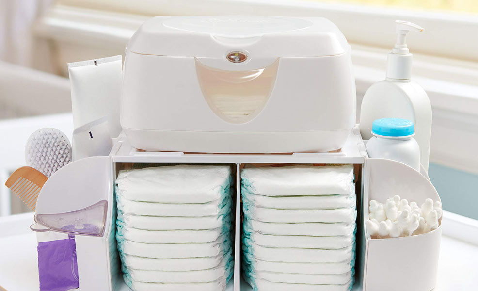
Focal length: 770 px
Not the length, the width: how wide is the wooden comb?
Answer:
1.6 inches
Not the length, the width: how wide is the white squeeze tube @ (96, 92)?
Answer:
2.1 inches
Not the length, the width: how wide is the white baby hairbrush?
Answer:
1.9 inches
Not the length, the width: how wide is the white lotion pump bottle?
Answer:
2.7 inches
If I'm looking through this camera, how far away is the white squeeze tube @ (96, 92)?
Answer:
33.1 inches
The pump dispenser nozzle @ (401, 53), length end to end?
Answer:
2.5 inches
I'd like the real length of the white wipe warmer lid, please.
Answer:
8.1 inches
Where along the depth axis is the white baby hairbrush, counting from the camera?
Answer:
31.9 inches
